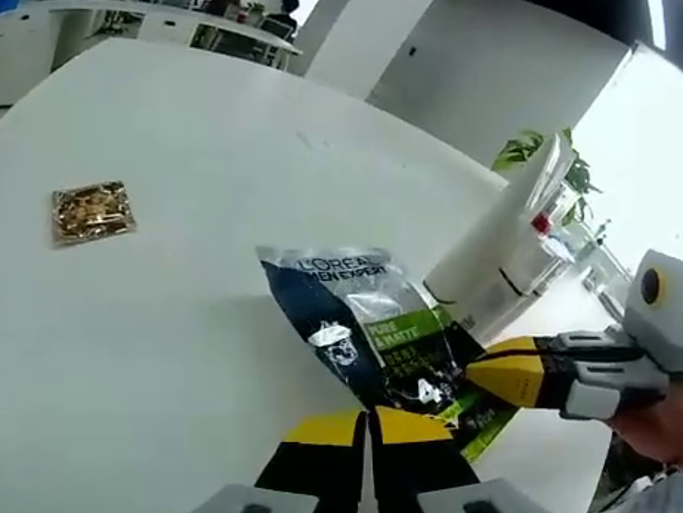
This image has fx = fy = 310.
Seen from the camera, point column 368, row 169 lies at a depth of 481 millimetres.
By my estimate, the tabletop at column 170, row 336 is 144 millimetres from the camera.
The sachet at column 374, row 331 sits 151 millimetres from the camera.
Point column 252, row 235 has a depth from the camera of 235 millimetres.
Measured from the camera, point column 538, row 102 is 2003 millimetres away.
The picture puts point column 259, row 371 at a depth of 157 millimetres.
